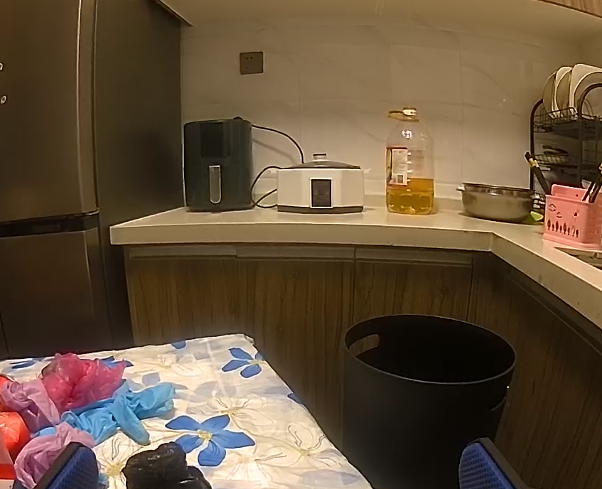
Where in the image can you see any bin? (Use 'N/A' if it's out of view.) -> x=427, y=400
Which object has the greater depth, the spot at pixel x=214, y=232 or the spot at pixel x=529, y=225? -> spot at pixel x=529, y=225
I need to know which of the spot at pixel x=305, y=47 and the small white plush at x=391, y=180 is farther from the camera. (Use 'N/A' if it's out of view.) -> N/A
Camera-to-spot at pixel x=532, y=427 range? Answer in cm. Just the number. -> 69
